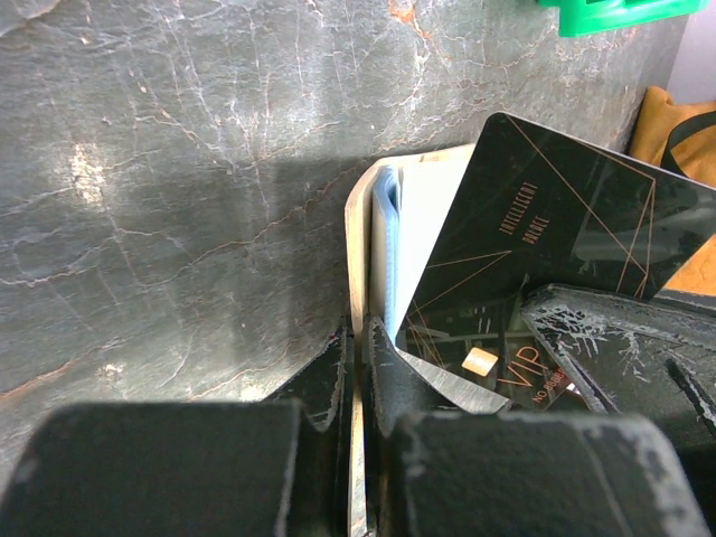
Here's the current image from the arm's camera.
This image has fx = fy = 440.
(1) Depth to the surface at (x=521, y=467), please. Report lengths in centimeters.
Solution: 3.1
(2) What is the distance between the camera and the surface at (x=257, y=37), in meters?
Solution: 0.128
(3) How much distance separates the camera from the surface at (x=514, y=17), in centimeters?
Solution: 23.6
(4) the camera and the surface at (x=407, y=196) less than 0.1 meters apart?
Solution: no
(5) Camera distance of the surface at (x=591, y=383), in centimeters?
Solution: 11.5
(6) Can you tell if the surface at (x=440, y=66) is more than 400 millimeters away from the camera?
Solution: no
